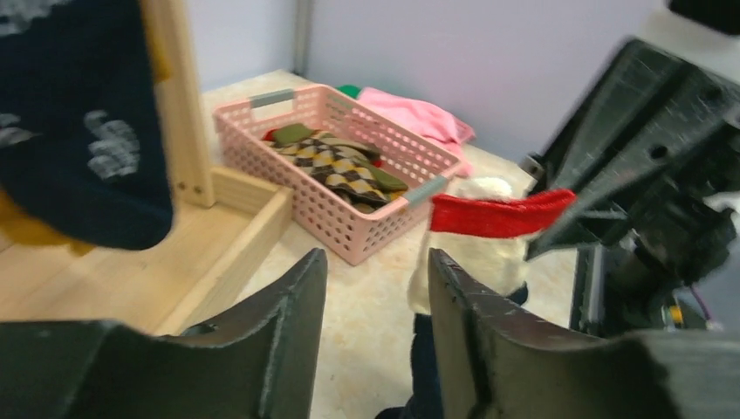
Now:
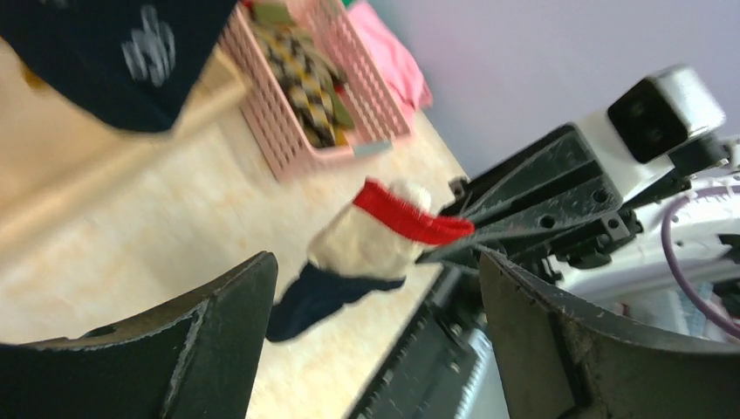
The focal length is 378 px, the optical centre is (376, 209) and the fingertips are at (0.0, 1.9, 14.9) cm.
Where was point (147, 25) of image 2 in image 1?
[104, 131]
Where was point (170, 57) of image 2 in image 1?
[137, 148]
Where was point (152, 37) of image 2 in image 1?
[113, 140]
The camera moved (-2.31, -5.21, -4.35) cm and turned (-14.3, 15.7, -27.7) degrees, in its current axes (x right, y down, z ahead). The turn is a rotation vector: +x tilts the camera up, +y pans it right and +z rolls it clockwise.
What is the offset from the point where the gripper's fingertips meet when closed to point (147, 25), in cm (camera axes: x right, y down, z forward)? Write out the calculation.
Same point in image 1: (104, 131)
Lens distortion: small
With the camera's turn undone = (104, 131) rotated by (14.3, -15.7, 27.7) degrees = (-24, -229)
Parallax in y = -229 − 25 = -254 px
Pixels from centre = -229 − 209 = -438 px
Depth = (focal length × move down − pixels from centre × move ahead) ÷ parallax = (378 × (-5.21) − (-438) × (-4.35)) ÷ (-254) = (-1969.38 − 1905.3) ÷ (-254) = -3874.68 ÷ (-254) = 15.3 cm
Right of the camera = (x − centre x) × depth ÷ focal length = (147 − 376) × 15.3 ÷ 378 = -9.3 cm
Down from the camera = (y − centre y) × depth ÷ focal length = (25 − 209) × 15.3 ÷ 378 = -7.4 cm
Offset = (right, down, depth) − fingertips = (-9.3, -7.4, 15.3) − (0.0, 1.9, 14.9) = (-9.3, -9.3, 0.4) cm
If I closed now, would that point be between the fingertips? no
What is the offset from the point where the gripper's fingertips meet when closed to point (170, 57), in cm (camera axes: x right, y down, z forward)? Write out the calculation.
Same point in image 1: (137, 148)
Lens distortion: small
With the camera's turn undone = (137, 148) rotated by (14.3, -15.7, 27.7) degrees = (24, -167)
Parallax in y = -167 − 57 = -224 px
Pixels from centre = -167 − 209 = -376 px
Depth = (focal length × move down − pixels from centre × move ahead) ÷ parallax = (378 × (-5.21) − (-376) × (-4.35)) ÷ (-224) = (-1969.38 − 1635.6) ÷ (-224) = -3604.98 ÷ (-224) = 16.1 cm
Right of the camera ≈ -8.9 cm
Down from the camera ≈ -6.6 cm
Offset = (right, down, depth) − fingertips = (-8.9, -6.6, 16.1) − (0.0, 1.9, 14.9) = (-8.9, -8.5, 1.2) cm
If I closed now, would that point be between the fingertips? no
